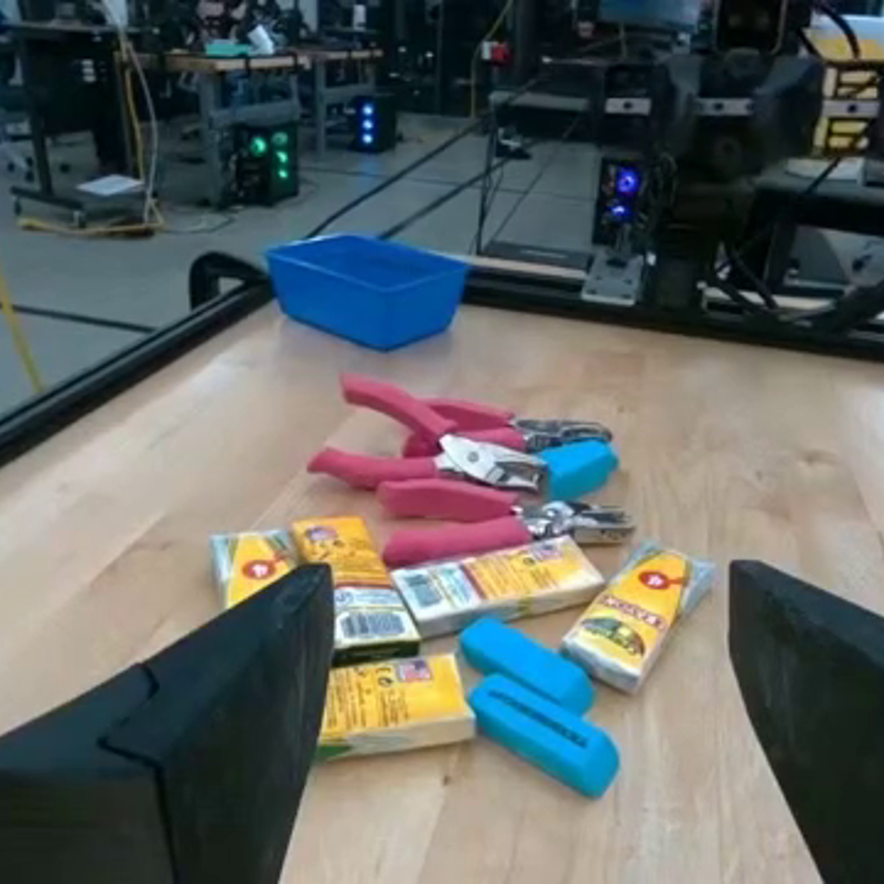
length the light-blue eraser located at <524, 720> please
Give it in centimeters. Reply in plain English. The longest side of the light-blue eraser located at <524, 720> is approximately 5.7 centimeters.
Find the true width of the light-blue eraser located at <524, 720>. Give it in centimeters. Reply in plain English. The real-world width of the light-blue eraser located at <524, 720> is close to 2.2 centimeters.
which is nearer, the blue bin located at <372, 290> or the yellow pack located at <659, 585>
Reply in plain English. Of the blue bin located at <372, 290> and the yellow pack located at <659, 585>, nearest the camera position is the yellow pack.
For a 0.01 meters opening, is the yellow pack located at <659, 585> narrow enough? Nope
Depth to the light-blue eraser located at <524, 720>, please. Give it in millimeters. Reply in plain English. The camera is separated from the light-blue eraser located at <524, 720> by 287 millimeters.
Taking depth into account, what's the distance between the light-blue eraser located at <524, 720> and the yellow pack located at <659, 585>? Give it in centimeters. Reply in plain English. A straight line from the light-blue eraser located at <524, 720> to the yellow pack located at <659, 585> would be 10.5 centimeters long.
